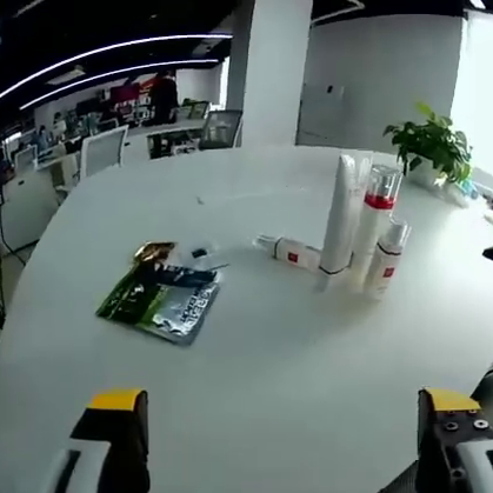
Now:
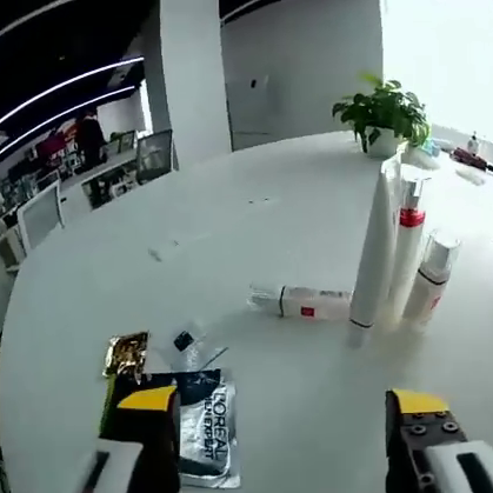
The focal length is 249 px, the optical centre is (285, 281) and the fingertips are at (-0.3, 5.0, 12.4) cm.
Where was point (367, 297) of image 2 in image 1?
[330, 249]
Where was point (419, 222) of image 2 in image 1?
[387, 208]
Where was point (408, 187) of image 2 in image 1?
[381, 179]
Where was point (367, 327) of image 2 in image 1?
[330, 274]
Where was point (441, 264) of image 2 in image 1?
[393, 238]
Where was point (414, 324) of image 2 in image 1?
[372, 288]
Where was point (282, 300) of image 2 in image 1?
[277, 245]
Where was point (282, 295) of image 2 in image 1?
[278, 242]
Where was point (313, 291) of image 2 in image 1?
[301, 244]
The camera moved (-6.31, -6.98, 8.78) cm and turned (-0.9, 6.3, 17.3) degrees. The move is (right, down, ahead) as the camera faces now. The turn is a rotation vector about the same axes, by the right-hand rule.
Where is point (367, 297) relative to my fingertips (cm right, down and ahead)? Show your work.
Same point in image 1: (330, 249)
Lens distortion: small
Without the rotation = (330, 249) rotated by (0.9, -6.3, -17.3) degrees = (291, 238)
Shift in x = 291 - 367 = -76 px
Pixels from centre = 291 - 285 = 6 px
Depth = (focal length · move right - pixels from centre · move ahead) / shift = (249 · (-6.31) - 6 · 8.78) / (-76) = (-1571.19 - 52.68) / (-76) = -1623.87 / (-76) = 21.4 cm
Right of the camera ≈ 7.3 cm
Down from the camera ≈ 1.4 cm
From the fingertips = (right, down, depth) - fingertips = (7.3, 1.4, 21.4) - (-0.3, 5.0, 12.4) = (7.6, -3.6, 9.0) cm
Would closing now pinch that exact spot? no
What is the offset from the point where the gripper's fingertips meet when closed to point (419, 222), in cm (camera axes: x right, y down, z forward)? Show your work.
Same point in image 1: (387, 208)
Lens distortion: too large to triangulate
Depth by eye ≈ 20.2 cm
Right of the camera ≈ 12.4 cm
Down from the camera ≈ -5.4 cm
From the fingertips = (right, down, depth) - fingertips = (12.4, -5.4, 20.2) - (-0.3, 5.0, 12.4) = (12.7, -10.4, 7.8) cm
Would closing now pinch that exact spot? no
